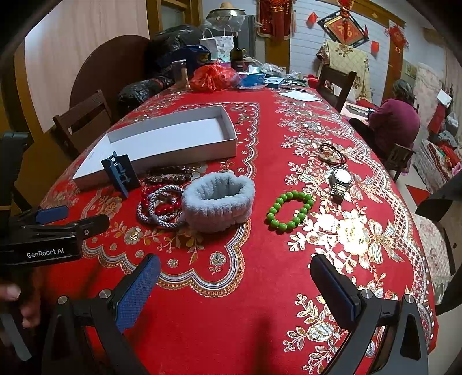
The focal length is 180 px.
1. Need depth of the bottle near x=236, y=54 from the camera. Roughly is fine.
758 mm
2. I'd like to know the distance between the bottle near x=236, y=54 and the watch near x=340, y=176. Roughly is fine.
991 mm
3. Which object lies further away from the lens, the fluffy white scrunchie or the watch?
The watch
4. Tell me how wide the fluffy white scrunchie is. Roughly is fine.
70 mm
